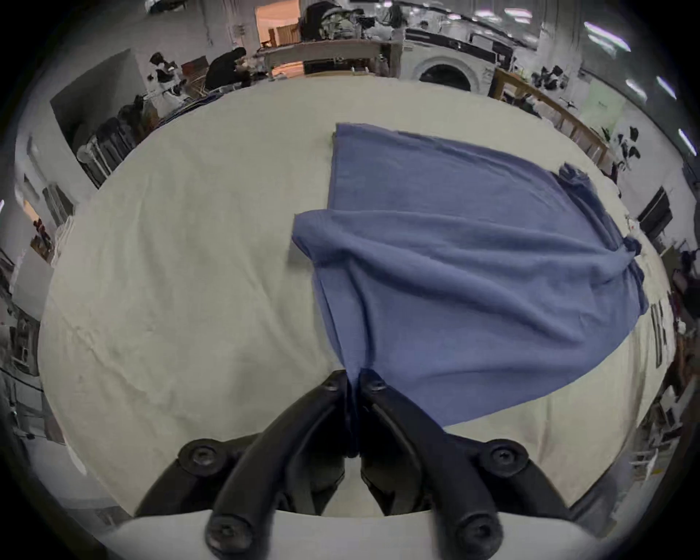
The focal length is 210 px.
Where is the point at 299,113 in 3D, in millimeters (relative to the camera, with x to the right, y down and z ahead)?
(-94, -308, 294)

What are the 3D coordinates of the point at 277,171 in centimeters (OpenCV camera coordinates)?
(-8.3, -12.4, 20.6)

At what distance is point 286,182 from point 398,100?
0.386 metres

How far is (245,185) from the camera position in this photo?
0.642 ft

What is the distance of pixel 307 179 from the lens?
0.651ft

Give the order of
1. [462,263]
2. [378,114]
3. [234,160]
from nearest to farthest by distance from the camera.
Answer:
[462,263] → [234,160] → [378,114]

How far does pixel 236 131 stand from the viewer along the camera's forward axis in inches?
10.63

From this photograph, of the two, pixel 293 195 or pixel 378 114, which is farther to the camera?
pixel 378 114

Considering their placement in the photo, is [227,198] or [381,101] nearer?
[227,198]

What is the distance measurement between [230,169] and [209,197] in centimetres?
5.2

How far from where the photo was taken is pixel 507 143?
0.288 m

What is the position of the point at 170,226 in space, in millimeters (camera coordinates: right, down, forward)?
(-203, -62, 172)

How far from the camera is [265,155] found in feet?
0.728

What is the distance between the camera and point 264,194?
7.41 inches

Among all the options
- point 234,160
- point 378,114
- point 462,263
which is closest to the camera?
point 462,263

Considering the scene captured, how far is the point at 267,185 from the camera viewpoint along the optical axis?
0.194 m

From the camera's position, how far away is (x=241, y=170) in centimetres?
20.9

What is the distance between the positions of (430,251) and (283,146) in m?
0.230

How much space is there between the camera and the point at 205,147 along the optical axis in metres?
0.250

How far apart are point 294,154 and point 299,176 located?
0.170 ft

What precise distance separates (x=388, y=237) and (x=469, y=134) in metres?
0.325

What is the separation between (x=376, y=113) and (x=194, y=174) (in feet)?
1.033

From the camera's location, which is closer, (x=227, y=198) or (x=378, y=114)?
(x=227, y=198)
